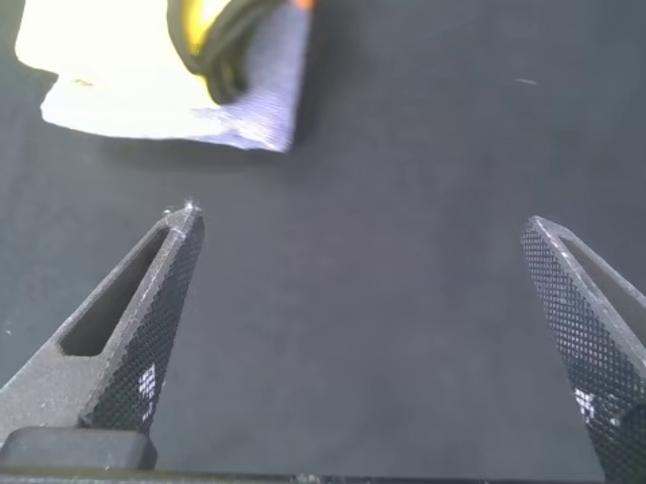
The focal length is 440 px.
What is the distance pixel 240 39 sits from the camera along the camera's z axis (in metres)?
0.24

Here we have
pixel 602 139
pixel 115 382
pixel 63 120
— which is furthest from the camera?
pixel 602 139

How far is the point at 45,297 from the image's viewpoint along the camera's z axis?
309mm

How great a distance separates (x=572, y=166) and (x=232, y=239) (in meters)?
0.25

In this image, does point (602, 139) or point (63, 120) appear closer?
point (63, 120)

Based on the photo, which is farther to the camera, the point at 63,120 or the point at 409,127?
the point at 409,127

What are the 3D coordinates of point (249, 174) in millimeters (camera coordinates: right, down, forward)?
(-52, -49, 315)

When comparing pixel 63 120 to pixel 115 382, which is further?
pixel 63 120

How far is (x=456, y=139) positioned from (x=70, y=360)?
0.947 feet

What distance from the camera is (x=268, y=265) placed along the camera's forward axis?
305 millimetres

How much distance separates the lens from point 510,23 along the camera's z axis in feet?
1.05

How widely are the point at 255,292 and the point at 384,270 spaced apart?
0.09 m

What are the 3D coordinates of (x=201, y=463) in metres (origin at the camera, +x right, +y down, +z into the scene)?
(-0.081, 0.148, 0.290)

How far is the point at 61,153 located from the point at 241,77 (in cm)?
16.0

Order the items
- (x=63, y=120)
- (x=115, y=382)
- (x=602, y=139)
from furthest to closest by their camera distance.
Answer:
1. (x=602, y=139)
2. (x=63, y=120)
3. (x=115, y=382)

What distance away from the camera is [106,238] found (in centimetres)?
31.2

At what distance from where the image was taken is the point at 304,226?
0.31 m

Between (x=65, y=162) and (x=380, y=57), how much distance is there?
245 millimetres

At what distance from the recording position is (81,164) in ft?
1.05

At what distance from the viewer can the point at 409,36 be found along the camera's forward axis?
323 mm

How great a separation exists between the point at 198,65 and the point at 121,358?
18.2cm

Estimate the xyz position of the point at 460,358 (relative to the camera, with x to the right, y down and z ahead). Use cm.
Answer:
(9.3, 7.9, 29.3)

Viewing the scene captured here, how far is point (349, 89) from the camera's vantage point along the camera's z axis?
12.58 inches
